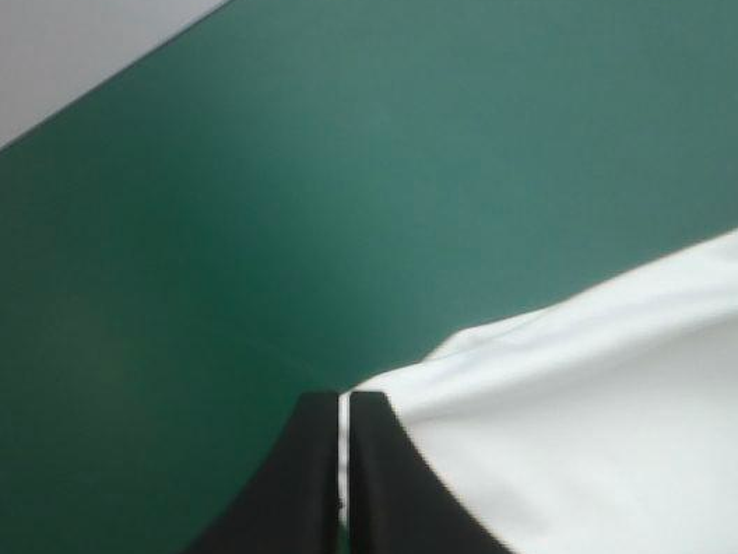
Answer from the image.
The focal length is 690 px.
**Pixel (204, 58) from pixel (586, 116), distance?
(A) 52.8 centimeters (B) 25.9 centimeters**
B

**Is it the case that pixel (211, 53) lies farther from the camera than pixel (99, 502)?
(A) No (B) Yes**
B

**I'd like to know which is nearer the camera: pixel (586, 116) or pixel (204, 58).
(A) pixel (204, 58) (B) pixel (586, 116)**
B

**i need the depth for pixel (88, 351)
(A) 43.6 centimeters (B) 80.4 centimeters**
A

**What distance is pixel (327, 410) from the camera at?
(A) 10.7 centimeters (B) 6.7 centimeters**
A

